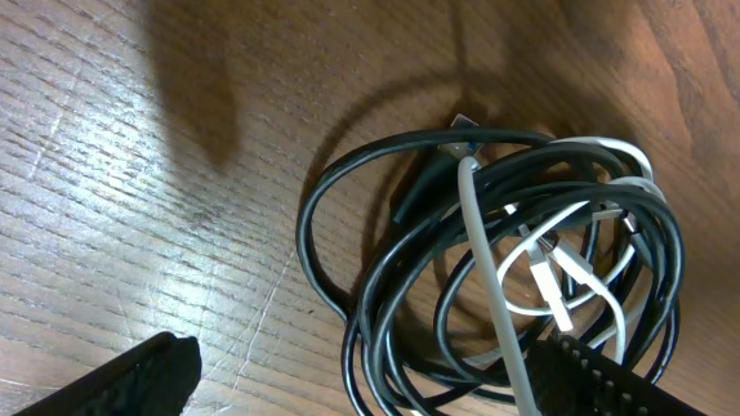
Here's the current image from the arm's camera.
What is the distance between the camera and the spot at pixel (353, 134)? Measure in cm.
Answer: Approx. 12.8 centimetres
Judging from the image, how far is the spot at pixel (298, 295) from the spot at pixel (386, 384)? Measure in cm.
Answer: Approx. 4.9 centimetres
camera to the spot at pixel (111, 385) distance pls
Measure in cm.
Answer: Approx. 6.9 centimetres
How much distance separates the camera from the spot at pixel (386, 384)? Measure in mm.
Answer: Approx. 160 millimetres
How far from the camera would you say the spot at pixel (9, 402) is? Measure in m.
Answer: Approx. 0.140 metres
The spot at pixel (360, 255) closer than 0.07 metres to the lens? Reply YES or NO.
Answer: NO
